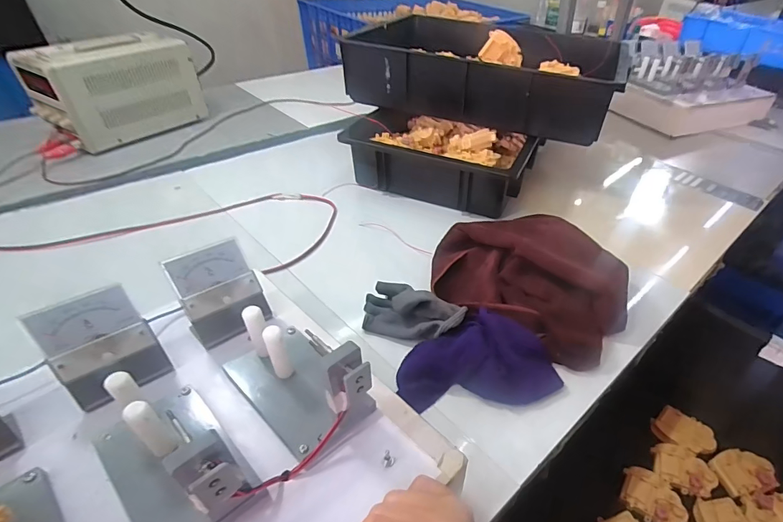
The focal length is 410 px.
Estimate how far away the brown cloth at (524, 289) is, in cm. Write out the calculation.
Opposite edges: (448, 229), (625, 327)
Actual size: about 26.7 cm
Size in pixels = sqrt((625 - 448)^2 + (327 - 229)^2) = 202 px
Depth = focal length * actual size / size in pixels = 410 * 26.7 / 202 = 54.2 cm
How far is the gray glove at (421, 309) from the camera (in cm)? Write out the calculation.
Opposite edges: (365, 296), (461, 323)
Actual size: about 11.4 cm
Size in pixels = sqrt((461 - 365)^2 + (323 - 296)^2) = 100 px
Depth = focal length * actual size / size in pixels = 410 * 11.4 / 100 = 46.7 cm
